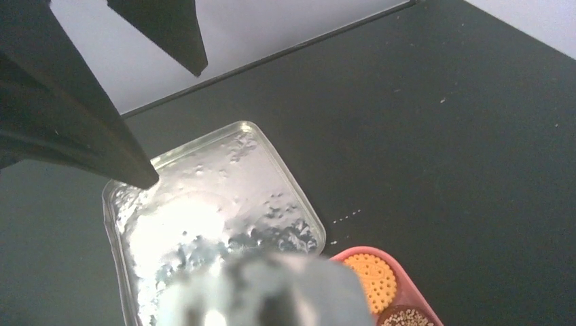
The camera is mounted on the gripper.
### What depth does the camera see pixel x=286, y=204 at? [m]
0.294 m.

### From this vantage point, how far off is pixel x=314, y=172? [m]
0.317 m.

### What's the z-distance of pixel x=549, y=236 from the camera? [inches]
10.2 in.

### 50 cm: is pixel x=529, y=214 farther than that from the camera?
Nope.

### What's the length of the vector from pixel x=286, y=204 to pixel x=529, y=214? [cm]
22.7 cm.

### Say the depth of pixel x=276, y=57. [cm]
44.7 cm.

